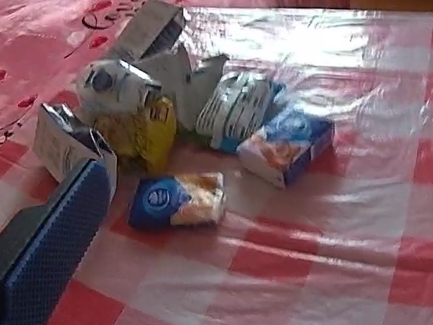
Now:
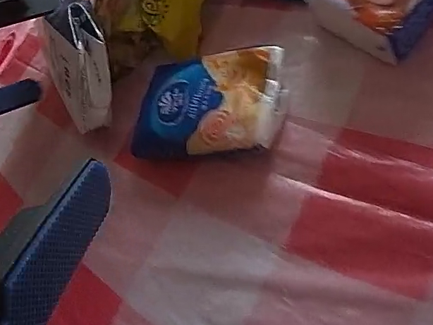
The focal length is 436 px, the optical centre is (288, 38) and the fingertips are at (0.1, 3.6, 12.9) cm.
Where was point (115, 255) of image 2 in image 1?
[118, 281]
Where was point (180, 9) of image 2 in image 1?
[159, 147]
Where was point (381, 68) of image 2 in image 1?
[276, 190]
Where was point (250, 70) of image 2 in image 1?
[205, 184]
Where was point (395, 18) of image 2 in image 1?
[286, 164]
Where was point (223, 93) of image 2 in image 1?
[190, 194]
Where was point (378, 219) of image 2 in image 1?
[278, 254]
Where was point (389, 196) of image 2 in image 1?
[283, 245]
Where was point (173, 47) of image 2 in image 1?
[153, 168]
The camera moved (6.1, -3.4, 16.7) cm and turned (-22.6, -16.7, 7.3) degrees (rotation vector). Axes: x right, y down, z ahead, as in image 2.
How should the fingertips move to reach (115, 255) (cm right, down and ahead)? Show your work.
In image 1: (118, 281)
Lens distortion: large, but it has little effect on this depth
Corrected for the turn = (118, 281) rotated by (22.6, 16.7, -7.3) degrees = (282, 89)
Shift in x = 282 - 115 = 167 px
Pixels from centre = 282 - 288 = -6 px
Depth = (focal length * move right - pixels from centre * move ahead) / shift = (436 * 6.1 - (-6) * 16.7) / 167 = (2659.6 - (-100.2)) / 167 = 2759.8 / 167 = 16.5 cm
Right of the camera: about -7.7 cm
Down from the camera: about 9.6 cm
From the fingertips = (right, down, depth) - fingertips = (-7.7, 9.6, 16.5) - (0.1, 3.6, 12.9) = (-7.8, 6.0, 3.6) cm
Is that point where the fingertips would close? no
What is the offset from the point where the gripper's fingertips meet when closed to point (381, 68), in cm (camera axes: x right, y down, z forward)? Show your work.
In image 1: (276, 190)
Lens distortion: too large to triangulate
Depth by eye: about 18.4 cm
Right of the camera = (x - centre x) * depth / focal length = (381 - 288) * 18.4 / 436 = 3.9 cm
Down from the camera = (y - centre y) * depth / focal length = (68 - 38) * 18.4 / 436 = 1.3 cm
From the fingertips = (right, down, depth) - fingertips = (3.9, 1.3, 18.4) - (0.1, 3.6, 12.9) = (3.8, -2.3, 5.5) cm
Is that point where the fingertips would close? no
